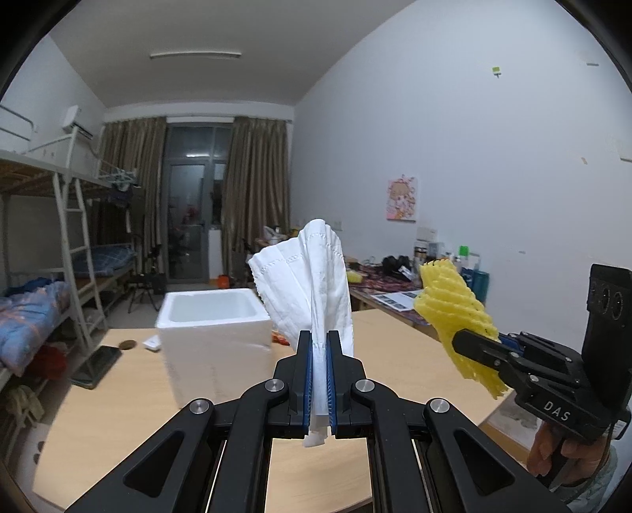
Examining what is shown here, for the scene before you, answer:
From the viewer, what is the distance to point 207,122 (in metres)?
2.897

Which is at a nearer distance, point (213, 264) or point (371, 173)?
point (371, 173)

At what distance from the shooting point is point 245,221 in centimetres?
340.2

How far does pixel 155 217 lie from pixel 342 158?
8.773 feet

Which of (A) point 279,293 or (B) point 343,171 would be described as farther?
(B) point 343,171

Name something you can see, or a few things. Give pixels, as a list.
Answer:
- wooden table [118,425]

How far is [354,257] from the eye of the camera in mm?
2040

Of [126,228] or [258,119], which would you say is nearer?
[126,228]

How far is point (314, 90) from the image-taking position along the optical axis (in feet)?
8.590

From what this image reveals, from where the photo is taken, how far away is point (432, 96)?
3.504 feet

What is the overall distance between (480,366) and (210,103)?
13.662 feet

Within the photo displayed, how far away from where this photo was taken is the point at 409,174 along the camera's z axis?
54.32 inches

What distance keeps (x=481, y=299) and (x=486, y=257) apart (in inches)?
8.02

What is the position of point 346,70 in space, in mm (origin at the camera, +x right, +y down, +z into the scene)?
(301, -2151, 1876)

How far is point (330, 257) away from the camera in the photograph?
143 mm

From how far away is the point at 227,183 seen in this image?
126.14 inches

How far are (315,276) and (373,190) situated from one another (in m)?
1.794

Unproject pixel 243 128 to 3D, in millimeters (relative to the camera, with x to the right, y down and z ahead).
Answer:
(-1126, -2220, 3076)
